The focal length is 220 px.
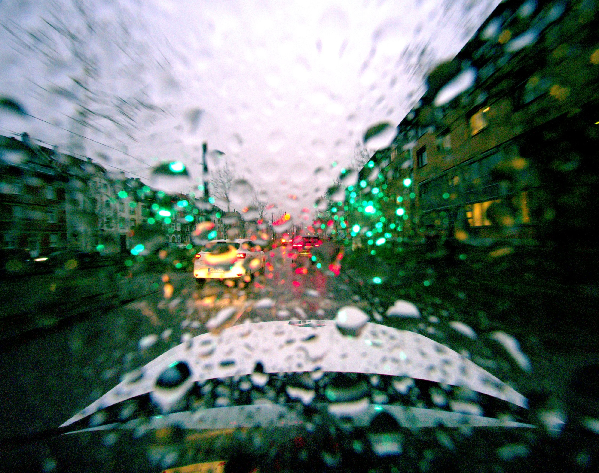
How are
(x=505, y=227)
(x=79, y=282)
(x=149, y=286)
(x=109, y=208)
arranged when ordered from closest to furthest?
1. (x=79, y=282)
2. (x=149, y=286)
3. (x=505, y=227)
4. (x=109, y=208)

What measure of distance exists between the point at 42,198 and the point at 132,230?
1702 centimetres

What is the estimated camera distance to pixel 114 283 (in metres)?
5.90

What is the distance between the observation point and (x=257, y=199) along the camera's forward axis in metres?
30.2

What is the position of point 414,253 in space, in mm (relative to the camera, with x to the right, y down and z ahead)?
(6625, 1107, 13445)

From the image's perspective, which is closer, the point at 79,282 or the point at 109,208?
the point at 79,282

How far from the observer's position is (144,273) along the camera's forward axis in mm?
10729

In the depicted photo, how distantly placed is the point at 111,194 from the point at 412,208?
5331cm

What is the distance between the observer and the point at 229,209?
17469 millimetres

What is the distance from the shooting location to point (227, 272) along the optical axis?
6.53 meters

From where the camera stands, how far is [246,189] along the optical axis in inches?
718

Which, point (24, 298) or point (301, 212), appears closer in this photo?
point (24, 298)

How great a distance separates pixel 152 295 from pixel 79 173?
3615 millimetres

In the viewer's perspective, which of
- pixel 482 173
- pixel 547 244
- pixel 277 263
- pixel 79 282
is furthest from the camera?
pixel 482 173

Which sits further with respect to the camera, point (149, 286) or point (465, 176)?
point (465, 176)

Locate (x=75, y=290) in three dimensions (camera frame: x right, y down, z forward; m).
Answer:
(-5.49, 1.31, 5.39)

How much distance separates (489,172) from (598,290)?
18.5 meters

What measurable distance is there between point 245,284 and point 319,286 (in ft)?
17.7

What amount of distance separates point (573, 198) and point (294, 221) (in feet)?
53.9

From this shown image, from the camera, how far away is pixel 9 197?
2855 cm

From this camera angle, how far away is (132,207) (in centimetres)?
4914

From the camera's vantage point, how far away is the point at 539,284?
541 centimetres

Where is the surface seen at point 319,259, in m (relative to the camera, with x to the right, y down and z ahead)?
(0.80, 1.24, 11.58)
